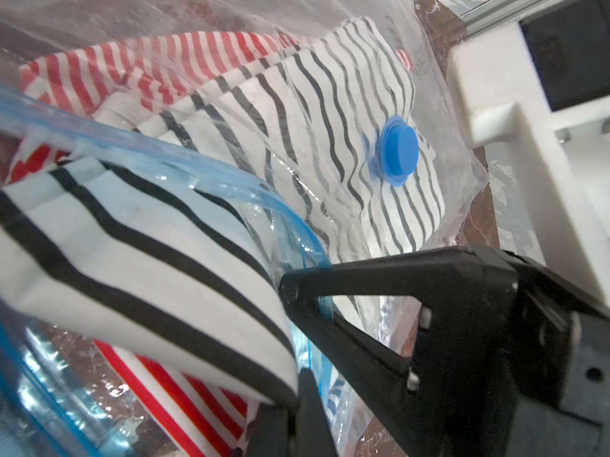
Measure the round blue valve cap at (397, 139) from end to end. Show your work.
Real span ≈ 5.9 cm
Edge pixels: (395, 115), (402, 185)
Span in the image = √((402 - 395)² + (185 - 115)²) = 70 px
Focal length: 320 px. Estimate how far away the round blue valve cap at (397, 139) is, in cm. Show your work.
Distance = focal length · real span / span in the image = 320 · 5.9 / 70 = 27.0 cm
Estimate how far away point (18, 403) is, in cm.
12.2
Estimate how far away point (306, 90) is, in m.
0.23
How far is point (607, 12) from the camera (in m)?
0.09
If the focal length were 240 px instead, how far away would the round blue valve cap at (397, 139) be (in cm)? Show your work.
Distance = focal length · real span / span in the image = 240 · 5.9 / 70 = 20.2 cm
